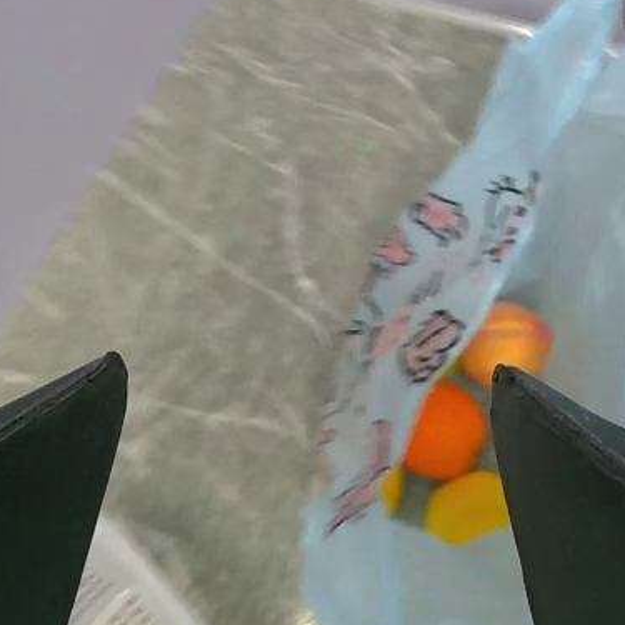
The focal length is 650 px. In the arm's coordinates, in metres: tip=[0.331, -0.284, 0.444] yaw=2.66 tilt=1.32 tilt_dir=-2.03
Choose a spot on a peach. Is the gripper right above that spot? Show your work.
Peach: at (509, 340)
Spot straight below the gripper: (384, 543)
Gap right in the picture ≈ 0.106 m
Gap up in the picture ≈ 0.150 m
Picture right, in the arm's axes = (cos(yaw), sin(yaw)) = (cos(2.66), sin(2.66)) = (-0.886, 0.463)
Picture up, in the arm's axes = (-sin(yaw), cos(yaw)) = (-0.463, -0.886)
Move = gap right × picture right + gap up × picture up = 0.106 × (-0.886, 0.463) + 0.150 × (-0.463, -0.886) = (-0.163, -0.084) m
Goal = tip + move = (0.331, -0.284) + (-0.163, -0.084) = (0.168, -0.368) m
Length of the move = √((-0.163)² + (-0.084)²) = 0.183 m
Lined up (within 0.02 m)? 0.183 ≥ 0.02, so no
